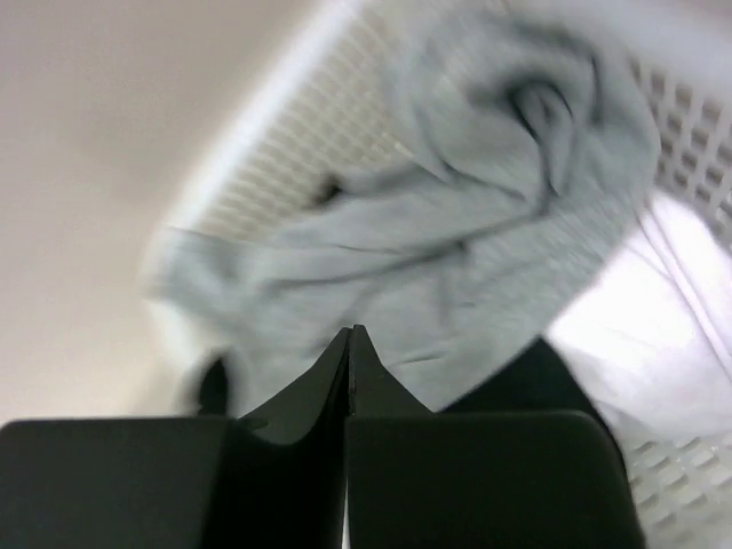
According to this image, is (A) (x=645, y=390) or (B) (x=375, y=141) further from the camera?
(B) (x=375, y=141)

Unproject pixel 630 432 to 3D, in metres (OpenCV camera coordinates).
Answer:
(0.114, 0.067, 0.194)

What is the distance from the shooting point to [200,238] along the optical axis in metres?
0.265

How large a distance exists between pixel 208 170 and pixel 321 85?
3.22 inches

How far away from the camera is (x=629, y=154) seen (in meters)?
0.176

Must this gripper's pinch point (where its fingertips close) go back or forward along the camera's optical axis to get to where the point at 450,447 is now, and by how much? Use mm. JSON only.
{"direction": "back", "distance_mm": 117}

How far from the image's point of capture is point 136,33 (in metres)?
0.195

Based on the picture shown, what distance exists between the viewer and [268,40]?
23.1 centimetres

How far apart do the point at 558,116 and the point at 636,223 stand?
0.059 meters

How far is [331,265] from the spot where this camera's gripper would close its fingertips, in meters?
0.103

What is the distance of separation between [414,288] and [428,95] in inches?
3.82

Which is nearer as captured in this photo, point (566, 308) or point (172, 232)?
point (566, 308)

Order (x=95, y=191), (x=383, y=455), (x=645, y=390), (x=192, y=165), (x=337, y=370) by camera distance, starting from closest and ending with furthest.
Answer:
(x=383, y=455)
(x=337, y=370)
(x=645, y=390)
(x=95, y=191)
(x=192, y=165)

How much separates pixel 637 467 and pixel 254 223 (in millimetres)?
240

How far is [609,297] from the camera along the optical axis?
20.1 cm

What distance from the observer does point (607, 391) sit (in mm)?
197

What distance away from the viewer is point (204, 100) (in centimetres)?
23.5

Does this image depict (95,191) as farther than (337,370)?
Yes

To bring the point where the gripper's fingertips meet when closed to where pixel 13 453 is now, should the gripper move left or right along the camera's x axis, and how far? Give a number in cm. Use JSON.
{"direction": "left", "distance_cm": 2.1}

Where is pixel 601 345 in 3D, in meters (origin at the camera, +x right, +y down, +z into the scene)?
(0.104, 0.030, 0.200)

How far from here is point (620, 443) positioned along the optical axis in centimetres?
19.5

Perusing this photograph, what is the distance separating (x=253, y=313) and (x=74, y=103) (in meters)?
0.132

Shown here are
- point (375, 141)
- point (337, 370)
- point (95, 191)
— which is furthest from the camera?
point (375, 141)

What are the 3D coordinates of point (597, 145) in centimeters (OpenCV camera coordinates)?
(9.5, -5.5, 18.5)

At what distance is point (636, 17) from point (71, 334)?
0.350 m

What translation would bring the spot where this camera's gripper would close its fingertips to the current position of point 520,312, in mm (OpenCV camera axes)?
(76, -3, 59)

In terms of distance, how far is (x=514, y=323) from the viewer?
0.683 feet
